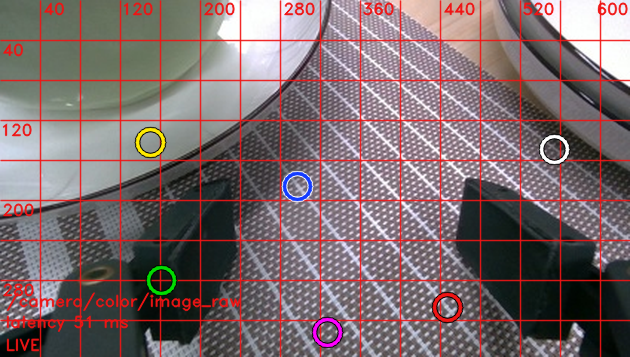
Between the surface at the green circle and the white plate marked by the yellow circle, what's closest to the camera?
The surface at the green circle
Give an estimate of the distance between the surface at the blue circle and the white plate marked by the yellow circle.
Roughly 0.059 m
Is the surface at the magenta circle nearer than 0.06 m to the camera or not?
No
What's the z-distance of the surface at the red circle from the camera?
Roughly 0.095 m
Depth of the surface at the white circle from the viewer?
Roughly 0.124 m
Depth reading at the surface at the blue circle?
Roughly 0.115 m
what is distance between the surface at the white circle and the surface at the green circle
Roughly 0.141 m
